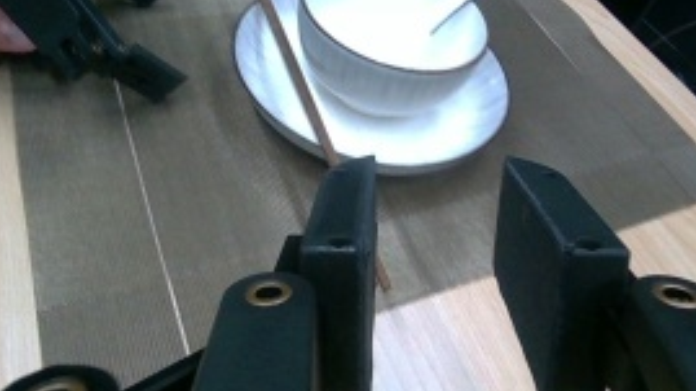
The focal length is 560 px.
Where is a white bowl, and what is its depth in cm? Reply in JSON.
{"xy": [391, 66], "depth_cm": 29.3}
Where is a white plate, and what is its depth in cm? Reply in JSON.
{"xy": [417, 143], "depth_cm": 36.0}
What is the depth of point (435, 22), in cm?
35.3
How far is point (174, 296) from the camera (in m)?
0.266
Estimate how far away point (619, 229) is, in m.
0.363
